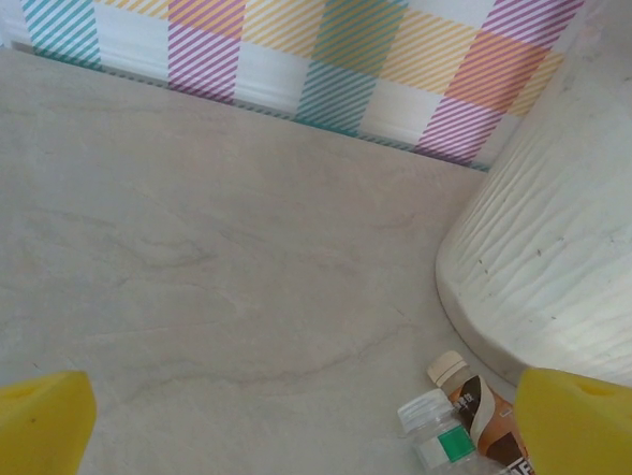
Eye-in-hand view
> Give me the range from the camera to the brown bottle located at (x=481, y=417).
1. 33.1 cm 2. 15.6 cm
1.
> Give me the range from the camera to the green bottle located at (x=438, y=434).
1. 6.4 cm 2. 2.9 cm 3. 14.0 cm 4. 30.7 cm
4.
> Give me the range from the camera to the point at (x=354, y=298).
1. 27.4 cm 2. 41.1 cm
2.
